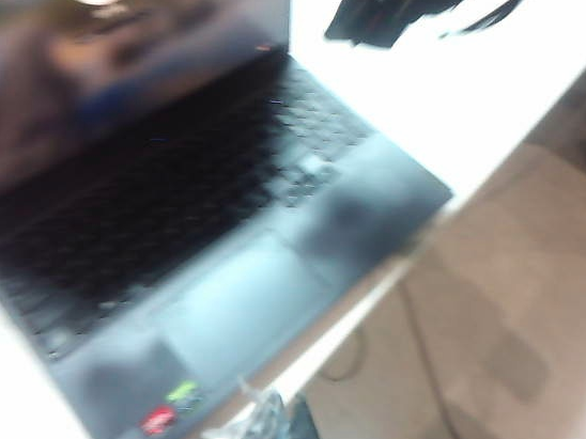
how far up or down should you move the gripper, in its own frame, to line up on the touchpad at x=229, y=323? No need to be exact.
down 17 cm
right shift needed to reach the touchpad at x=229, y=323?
no
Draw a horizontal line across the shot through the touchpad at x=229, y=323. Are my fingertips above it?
no
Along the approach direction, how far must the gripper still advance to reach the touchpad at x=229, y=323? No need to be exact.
22 cm
